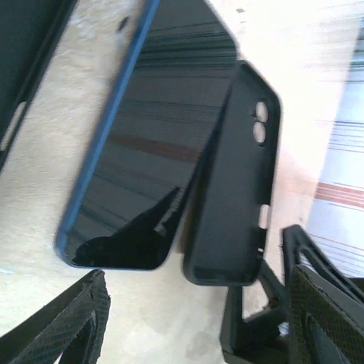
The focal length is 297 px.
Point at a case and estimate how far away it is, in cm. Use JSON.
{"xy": [231, 191], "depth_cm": 22.3}
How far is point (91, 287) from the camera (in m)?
0.08
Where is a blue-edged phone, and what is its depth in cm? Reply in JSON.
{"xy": [151, 144], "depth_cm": 15.1}
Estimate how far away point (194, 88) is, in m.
0.17
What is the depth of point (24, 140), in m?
0.11
